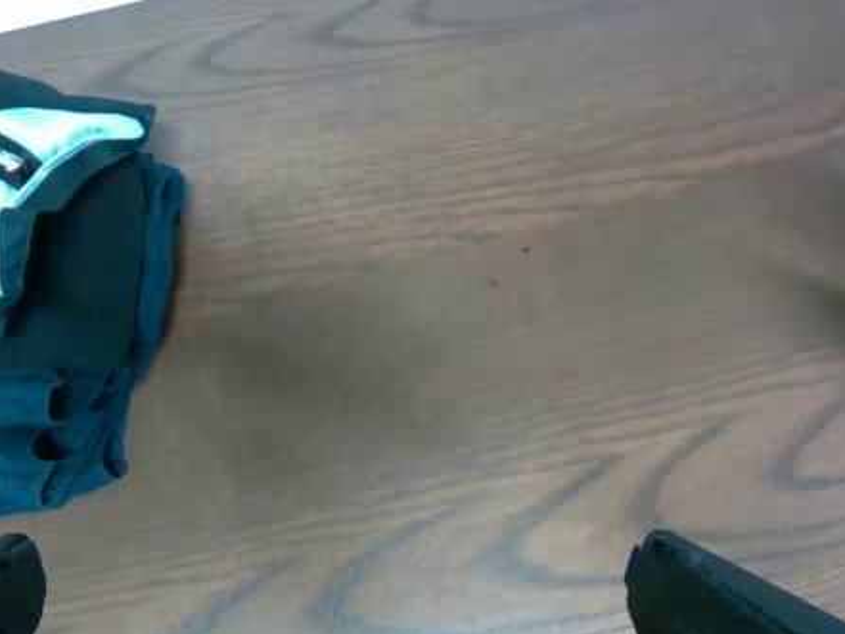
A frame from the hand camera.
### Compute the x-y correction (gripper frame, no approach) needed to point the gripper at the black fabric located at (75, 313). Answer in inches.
left by 6.3 in, down by 3.0 in

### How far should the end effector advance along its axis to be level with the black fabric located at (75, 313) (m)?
0.276 m

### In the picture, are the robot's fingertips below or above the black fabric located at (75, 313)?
below

